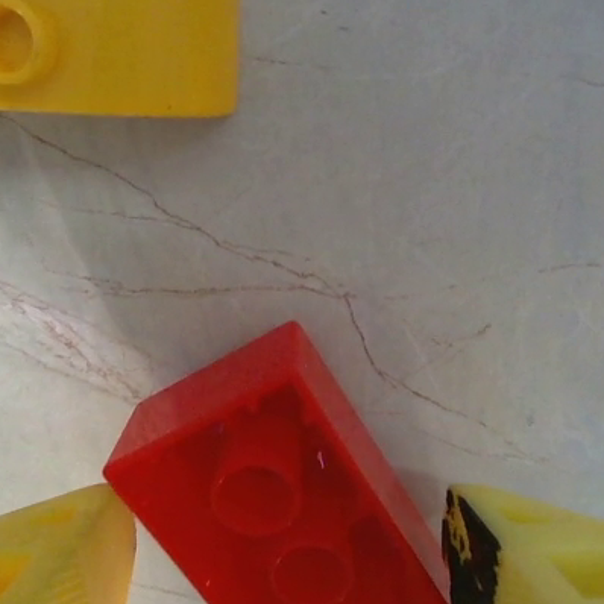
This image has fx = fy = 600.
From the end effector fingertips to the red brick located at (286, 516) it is 0.3 inches.
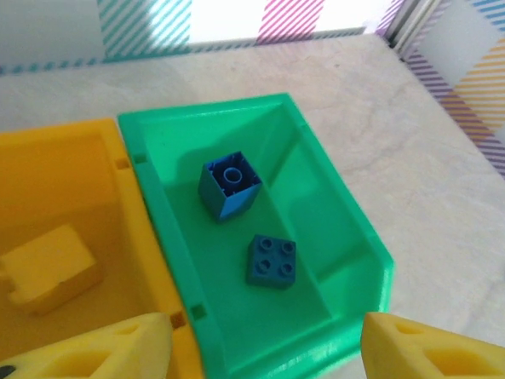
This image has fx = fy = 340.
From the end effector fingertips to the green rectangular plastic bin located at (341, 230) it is 5.3 inches.
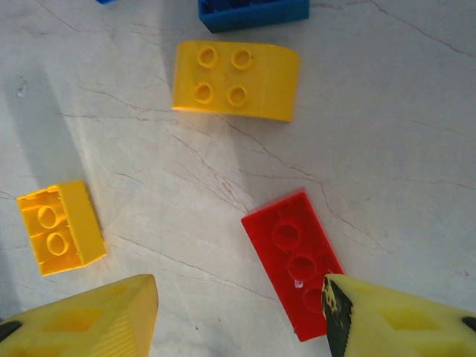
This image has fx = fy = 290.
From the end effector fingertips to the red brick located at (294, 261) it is 1.9 inches.
